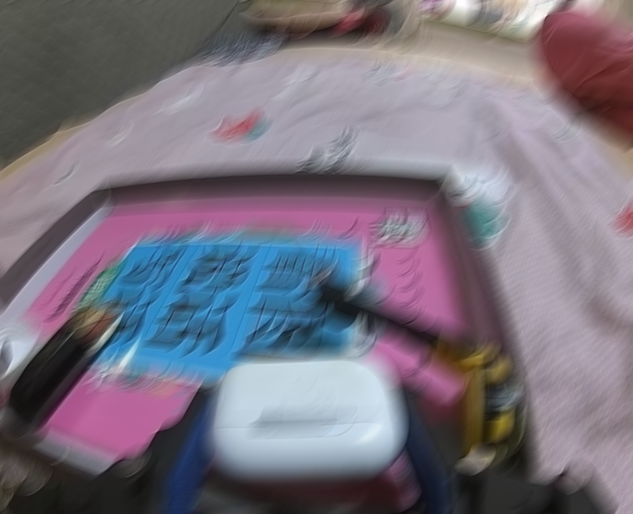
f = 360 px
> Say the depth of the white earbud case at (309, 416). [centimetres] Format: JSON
{"estimate_cm": 9.1}
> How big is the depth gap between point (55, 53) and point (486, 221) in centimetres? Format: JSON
{"estimate_cm": 31.4}
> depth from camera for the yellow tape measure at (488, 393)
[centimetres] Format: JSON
{"estimate_cm": 9.1}
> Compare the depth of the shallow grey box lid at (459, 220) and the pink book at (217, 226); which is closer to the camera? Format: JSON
{"estimate": "shallow grey box lid"}
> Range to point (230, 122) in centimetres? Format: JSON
{"estimate_cm": 46.4}
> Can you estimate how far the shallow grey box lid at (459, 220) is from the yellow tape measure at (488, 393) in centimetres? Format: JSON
{"estimate_cm": 13.6}
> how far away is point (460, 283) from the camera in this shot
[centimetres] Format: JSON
{"estimate_cm": 18.8}
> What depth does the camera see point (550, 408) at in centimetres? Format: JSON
{"estimate_cm": 13.1}
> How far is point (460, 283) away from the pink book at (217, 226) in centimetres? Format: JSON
{"estimate_cm": 17.3}
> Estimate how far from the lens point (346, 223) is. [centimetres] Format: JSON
{"estimate_cm": 24.9}
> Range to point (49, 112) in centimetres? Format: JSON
{"estimate_cm": 60.2}
